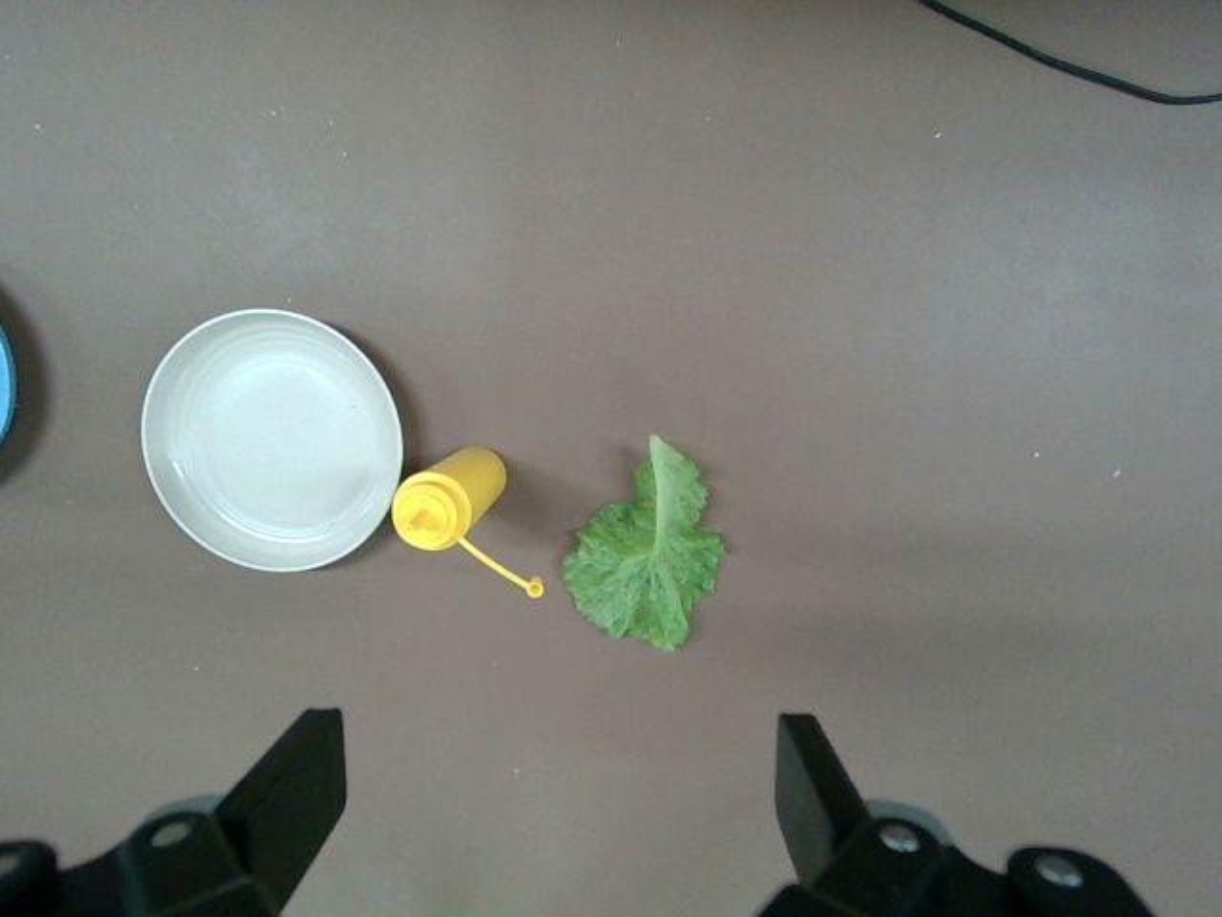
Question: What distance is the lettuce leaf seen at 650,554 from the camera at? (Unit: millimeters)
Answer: 559

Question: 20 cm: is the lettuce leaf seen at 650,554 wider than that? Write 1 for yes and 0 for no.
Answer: 0

